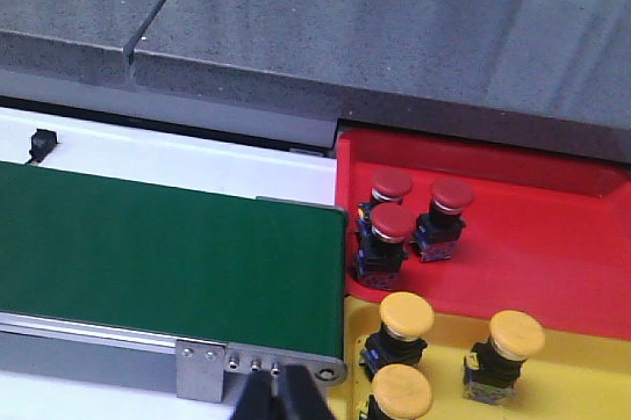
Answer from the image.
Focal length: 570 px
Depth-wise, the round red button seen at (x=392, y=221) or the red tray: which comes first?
round red button
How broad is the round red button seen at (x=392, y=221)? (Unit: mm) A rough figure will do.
35
